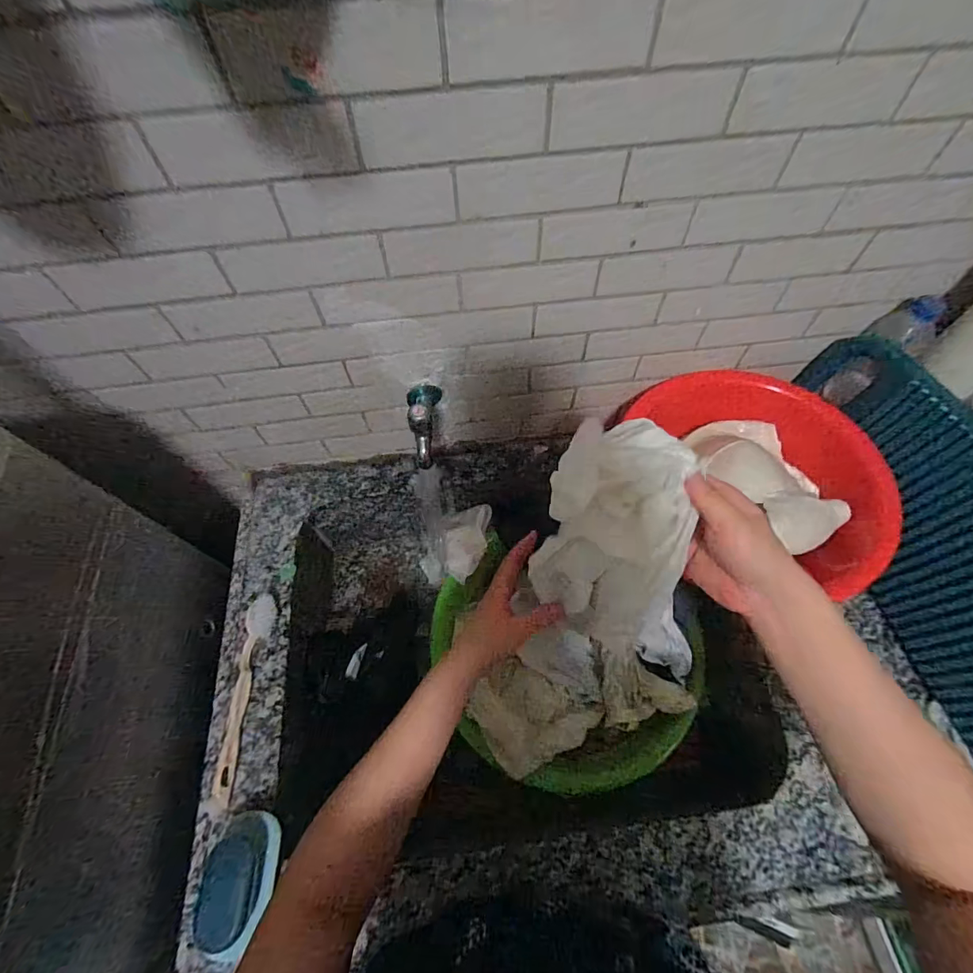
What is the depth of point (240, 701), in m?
0.563
